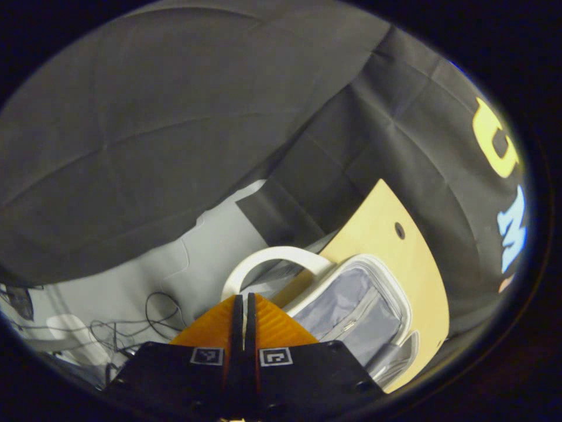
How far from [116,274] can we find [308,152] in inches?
53.86

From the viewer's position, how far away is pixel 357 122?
2.559 ft

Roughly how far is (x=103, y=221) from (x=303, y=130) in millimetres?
1074

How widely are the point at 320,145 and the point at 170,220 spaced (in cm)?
89.7

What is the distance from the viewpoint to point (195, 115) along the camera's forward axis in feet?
1.41

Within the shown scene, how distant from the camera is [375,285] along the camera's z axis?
21.4 centimetres

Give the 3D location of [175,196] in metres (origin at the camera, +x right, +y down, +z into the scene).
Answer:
(-0.414, -0.068, 0.653)

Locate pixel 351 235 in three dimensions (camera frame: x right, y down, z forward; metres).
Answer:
(0.152, 0.057, 0.377)

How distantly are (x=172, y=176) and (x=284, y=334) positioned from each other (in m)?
0.65

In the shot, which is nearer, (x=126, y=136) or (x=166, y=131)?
(x=126, y=136)

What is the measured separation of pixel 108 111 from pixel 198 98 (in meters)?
0.25

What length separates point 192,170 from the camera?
609 millimetres

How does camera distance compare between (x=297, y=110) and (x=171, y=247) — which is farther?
(x=171, y=247)

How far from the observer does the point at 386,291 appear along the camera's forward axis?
8.10 inches

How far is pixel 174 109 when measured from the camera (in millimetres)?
361

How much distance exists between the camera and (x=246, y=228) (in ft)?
4.14

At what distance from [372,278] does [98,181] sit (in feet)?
2.15

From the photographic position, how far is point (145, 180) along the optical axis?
0.48 m

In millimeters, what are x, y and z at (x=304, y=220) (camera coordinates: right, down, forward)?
(168, 75, 1302)

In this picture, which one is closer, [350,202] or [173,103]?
[173,103]

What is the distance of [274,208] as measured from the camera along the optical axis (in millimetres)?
1454

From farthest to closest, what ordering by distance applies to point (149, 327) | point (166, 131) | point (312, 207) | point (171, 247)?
point (312, 207) > point (171, 247) > point (149, 327) > point (166, 131)

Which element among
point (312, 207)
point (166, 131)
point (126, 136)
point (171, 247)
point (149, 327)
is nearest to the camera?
point (126, 136)
